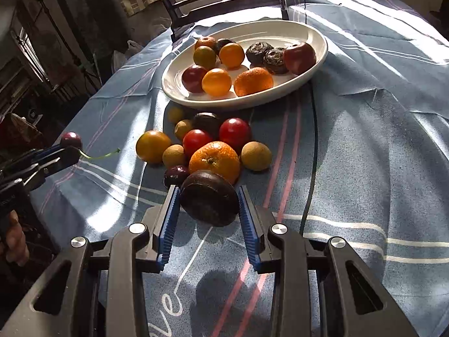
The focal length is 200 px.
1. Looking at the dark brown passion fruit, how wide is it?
0.038 m
